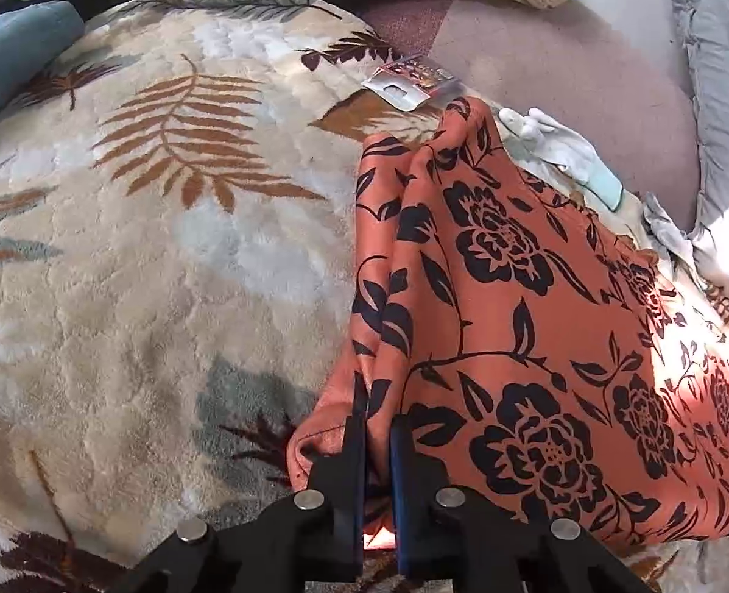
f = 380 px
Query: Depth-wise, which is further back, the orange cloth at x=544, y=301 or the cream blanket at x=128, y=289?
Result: The orange cloth, by depth.
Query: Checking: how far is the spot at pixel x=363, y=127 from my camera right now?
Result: The spot at pixel x=363, y=127 sits about 26.2cm away.
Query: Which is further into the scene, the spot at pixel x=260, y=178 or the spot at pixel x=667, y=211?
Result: The spot at pixel x=667, y=211, it's more distant.
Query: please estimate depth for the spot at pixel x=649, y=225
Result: Somewhere near 37.1cm.
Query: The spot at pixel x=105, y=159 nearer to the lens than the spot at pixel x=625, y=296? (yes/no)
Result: yes
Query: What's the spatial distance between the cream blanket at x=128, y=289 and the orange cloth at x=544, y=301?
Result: Just about 20.5cm.
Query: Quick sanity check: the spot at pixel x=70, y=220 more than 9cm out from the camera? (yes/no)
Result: yes
